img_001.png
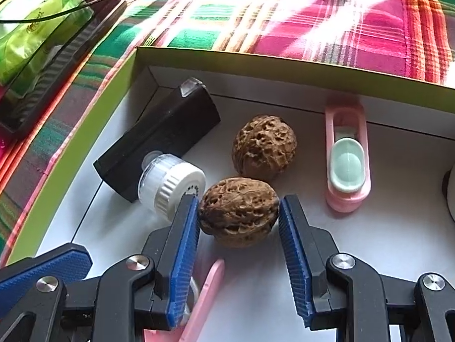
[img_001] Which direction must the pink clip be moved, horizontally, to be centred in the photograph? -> Left
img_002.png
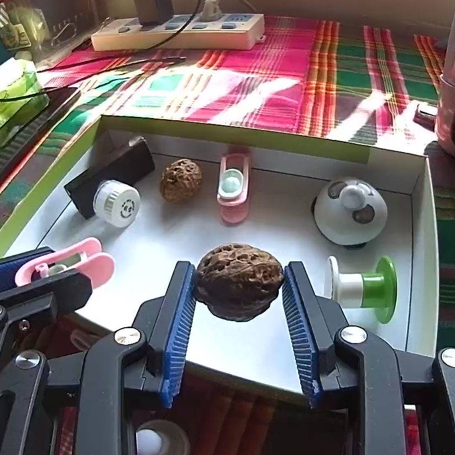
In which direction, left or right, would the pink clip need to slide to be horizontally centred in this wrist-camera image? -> Right
